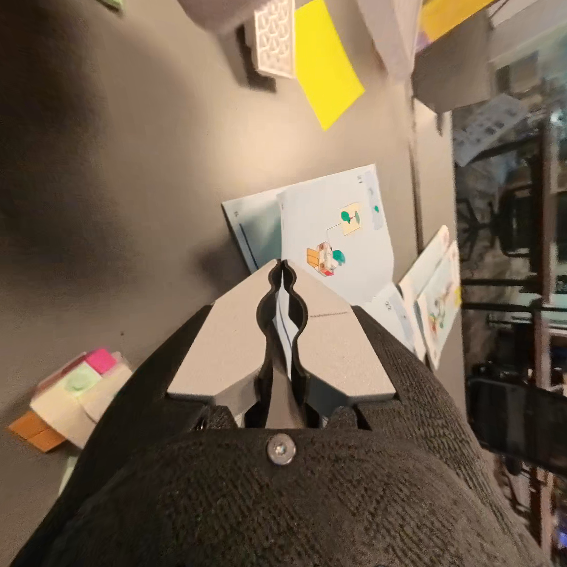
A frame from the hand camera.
> Depth difference? the lifted booklet page @ (334, 232) vs. the surface at (273, 414). No need to be exact.
About 37 mm further away.
> Calculate the distance from the surface at (479, 192) to the lifted booklet page @ (334, 232). No need to be exact.
Roughly 4123 mm in a straight line.
> Please report the distance between the lens and the surface at (59, 111). No need to be exact.
It's about 97 mm away.
